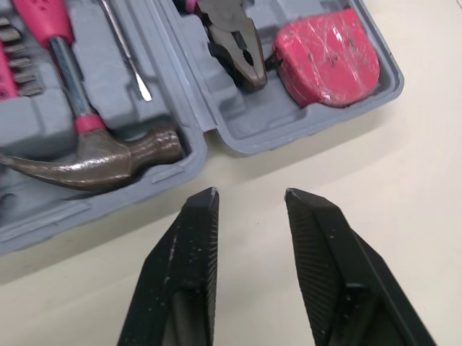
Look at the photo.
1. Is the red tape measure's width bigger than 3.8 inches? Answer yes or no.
No
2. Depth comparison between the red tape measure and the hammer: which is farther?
The red tape measure
